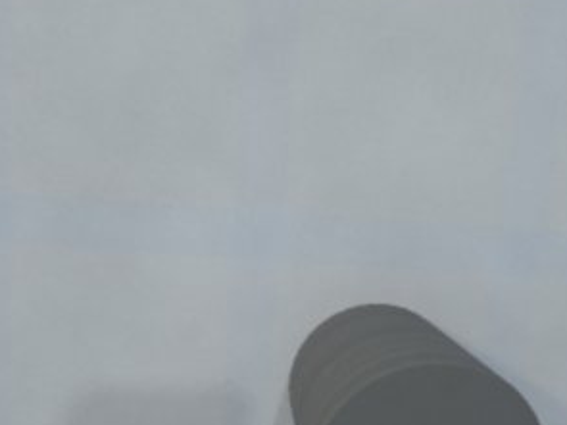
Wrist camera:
range to pixel x=10, y=349:
12 centimetres.
pixel x=298, y=274 depth estimate:
12 centimetres.
pixel x=50, y=104 camera range:
12 centimetres.
